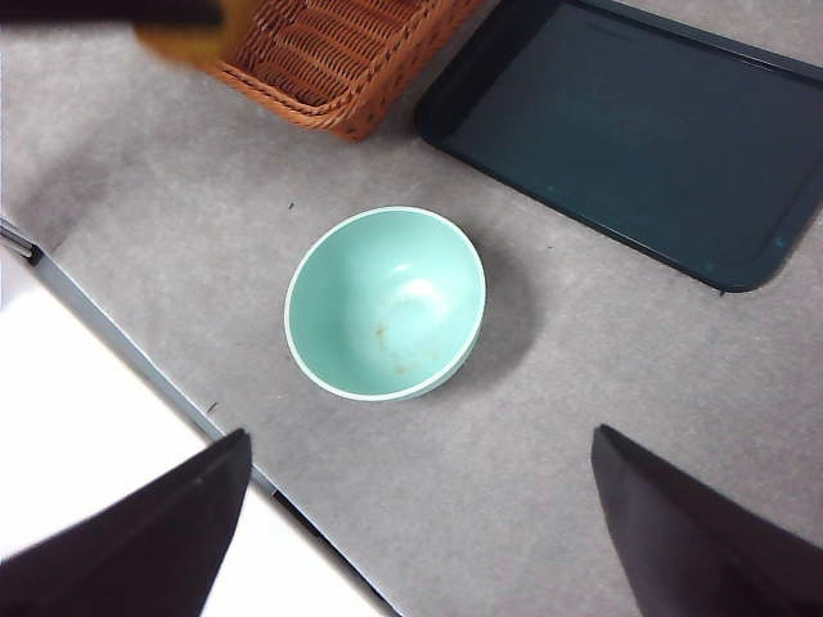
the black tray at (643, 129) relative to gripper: right 14.7 cm / up 4.2 cm / forward 29.8 cm
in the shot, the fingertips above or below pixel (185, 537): above
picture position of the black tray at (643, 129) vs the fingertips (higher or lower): higher
